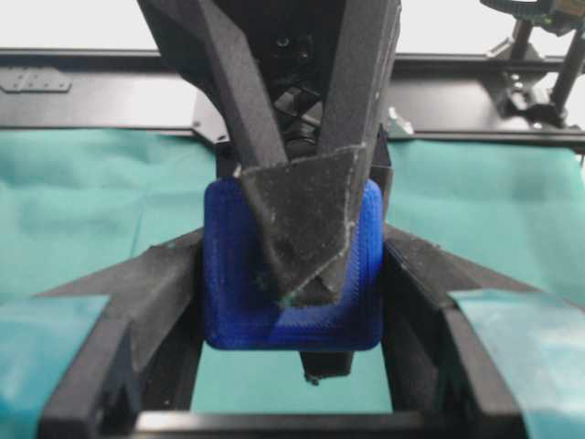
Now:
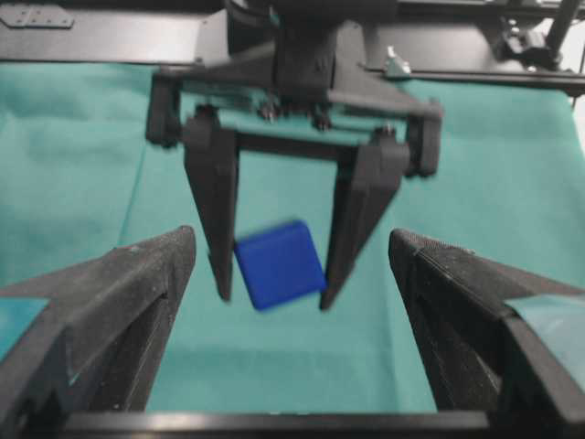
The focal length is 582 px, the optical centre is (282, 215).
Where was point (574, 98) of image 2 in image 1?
[582, 156]
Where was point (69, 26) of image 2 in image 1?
[66, 91]
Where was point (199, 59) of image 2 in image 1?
[198, 124]
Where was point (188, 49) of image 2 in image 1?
[186, 113]
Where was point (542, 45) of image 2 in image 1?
[547, 101]
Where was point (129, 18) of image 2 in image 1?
[126, 81]
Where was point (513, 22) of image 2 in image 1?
[516, 77]
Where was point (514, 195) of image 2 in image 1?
[525, 262]
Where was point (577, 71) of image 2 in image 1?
[583, 128]
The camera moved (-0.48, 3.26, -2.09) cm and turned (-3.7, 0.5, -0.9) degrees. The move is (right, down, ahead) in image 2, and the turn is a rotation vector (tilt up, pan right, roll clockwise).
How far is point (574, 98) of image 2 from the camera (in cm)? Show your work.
Same point in image 1: (582, 156)
Lens distortion: small
With the camera's turn undone = (582, 156) rotated by (3.7, -0.5, 0.9) degrees = (579, 123)
Parallax in y = 123 - 98 = 25 px
Pixels from centre = 123 - 215 = -92 px
Depth = (focal length · move down - pixels from centre · move ahead) / parallax = (582 · 3.26 - (-92) · (-2.09)) / 25 = (1897.32 - 192.28) / 25 = 1705.04 / 25 = 68.2 cm
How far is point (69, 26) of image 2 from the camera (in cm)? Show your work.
Same point in image 1: (66, 91)
Lens distortion: small
With the camera's turn undone = (66, 91) rotated by (3.7, -0.5, 0.9) degrees = (59, 47)
Parallax in y = 47 - 26 = 21 px
Pixels from centre = 47 - 215 = -168 px
Depth = (focal length · move down - pixels from centre · move ahead) / parallax = (582 · 3.26 - (-168) · (-2.09)) / 21 = (1897.32 - 351.12) / 21 = 1546.2 / 21 = 73.6 cm
